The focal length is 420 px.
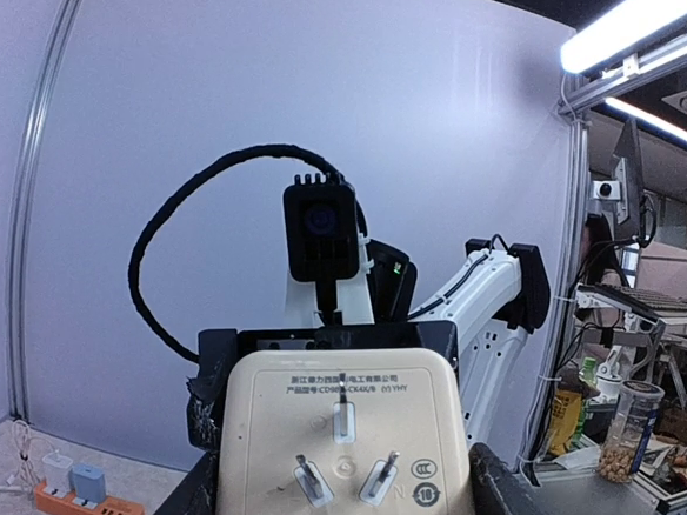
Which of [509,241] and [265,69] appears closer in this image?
[265,69]

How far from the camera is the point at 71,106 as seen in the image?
62.9 centimetres

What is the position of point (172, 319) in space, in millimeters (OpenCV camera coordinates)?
(-289, 104, 657)

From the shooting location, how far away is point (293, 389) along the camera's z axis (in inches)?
3.54

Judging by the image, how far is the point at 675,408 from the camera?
2.49 metres

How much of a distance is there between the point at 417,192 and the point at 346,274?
1.645 feet

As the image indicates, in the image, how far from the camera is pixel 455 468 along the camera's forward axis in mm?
79

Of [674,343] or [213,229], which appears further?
[674,343]

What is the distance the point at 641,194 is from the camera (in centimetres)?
55.1

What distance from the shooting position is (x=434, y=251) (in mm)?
689

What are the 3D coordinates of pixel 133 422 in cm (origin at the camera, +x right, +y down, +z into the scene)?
(-38.6, 30.3, 65.7)

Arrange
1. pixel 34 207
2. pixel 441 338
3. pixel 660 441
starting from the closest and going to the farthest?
pixel 441 338
pixel 34 207
pixel 660 441

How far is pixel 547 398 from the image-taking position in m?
0.70

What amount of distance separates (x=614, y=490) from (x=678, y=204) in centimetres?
435.3

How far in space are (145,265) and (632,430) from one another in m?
0.99

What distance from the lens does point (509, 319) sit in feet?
1.56

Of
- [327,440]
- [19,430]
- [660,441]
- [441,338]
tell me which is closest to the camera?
[327,440]

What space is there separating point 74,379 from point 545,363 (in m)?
0.89

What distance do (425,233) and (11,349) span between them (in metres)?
0.81

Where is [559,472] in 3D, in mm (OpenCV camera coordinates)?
(450, 443, 704)

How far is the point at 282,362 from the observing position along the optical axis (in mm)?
94

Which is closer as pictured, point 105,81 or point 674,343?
point 105,81

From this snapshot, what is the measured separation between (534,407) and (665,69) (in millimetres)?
632
